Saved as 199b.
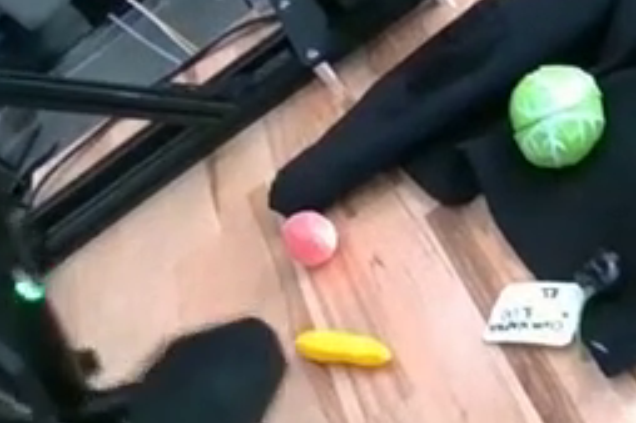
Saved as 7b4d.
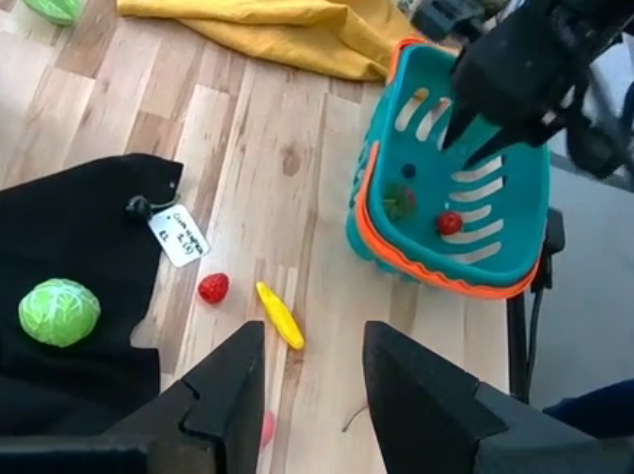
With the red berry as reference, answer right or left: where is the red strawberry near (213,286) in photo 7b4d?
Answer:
left
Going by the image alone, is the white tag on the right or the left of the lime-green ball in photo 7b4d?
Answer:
right
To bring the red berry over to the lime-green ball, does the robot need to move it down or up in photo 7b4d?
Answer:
down
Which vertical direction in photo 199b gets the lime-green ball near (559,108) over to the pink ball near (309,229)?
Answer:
down
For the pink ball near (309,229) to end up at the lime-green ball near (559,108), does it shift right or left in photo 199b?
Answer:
right
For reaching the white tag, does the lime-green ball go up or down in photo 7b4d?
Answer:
up
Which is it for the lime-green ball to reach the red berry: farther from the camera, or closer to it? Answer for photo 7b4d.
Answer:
farther
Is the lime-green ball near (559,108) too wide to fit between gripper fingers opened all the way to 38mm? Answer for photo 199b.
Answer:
Yes
